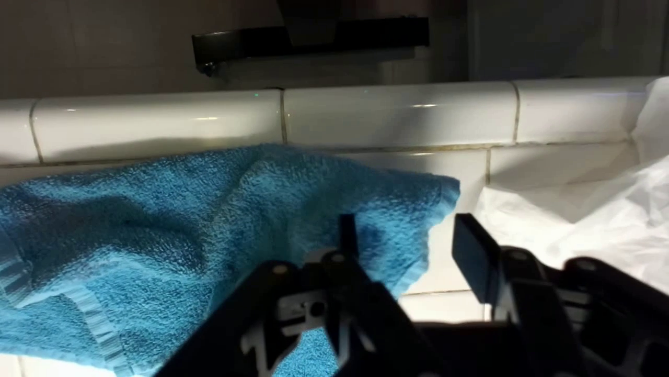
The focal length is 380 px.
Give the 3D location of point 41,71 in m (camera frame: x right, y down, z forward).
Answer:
(-0.865, -0.350, 1.125)

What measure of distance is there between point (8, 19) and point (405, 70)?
1.156m

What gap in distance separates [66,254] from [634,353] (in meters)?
0.249

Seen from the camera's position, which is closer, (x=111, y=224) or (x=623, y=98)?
(x=111, y=224)

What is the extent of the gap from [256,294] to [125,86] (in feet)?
4.043

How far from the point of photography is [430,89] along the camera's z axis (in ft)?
0.823

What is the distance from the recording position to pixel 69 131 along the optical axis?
244 mm

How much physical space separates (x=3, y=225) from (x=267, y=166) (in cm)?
15.5

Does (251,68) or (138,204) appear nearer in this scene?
(138,204)

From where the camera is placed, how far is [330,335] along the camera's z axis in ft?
0.388

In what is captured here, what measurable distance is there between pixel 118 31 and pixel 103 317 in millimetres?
1141

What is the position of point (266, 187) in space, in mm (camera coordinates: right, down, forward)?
(-38, -2, 203)

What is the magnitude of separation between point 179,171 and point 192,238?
0.041m

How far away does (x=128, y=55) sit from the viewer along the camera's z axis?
1115 mm

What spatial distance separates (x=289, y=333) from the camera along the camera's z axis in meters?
0.118

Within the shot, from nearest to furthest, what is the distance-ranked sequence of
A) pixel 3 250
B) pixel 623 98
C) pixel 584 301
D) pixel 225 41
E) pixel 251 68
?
pixel 584 301 < pixel 3 250 < pixel 623 98 < pixel 225 41 < pixel 251 68

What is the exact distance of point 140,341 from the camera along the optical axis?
229 mm

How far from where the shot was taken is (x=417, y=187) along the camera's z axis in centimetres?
17.8

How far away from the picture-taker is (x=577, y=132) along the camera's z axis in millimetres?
258

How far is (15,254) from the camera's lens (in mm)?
208

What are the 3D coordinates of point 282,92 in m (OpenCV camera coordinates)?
(-0.036, -0.065, 0.250)

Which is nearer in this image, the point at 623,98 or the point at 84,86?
the point at 623,98

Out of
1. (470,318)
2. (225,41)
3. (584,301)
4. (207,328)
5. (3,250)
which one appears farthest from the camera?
(225,41)
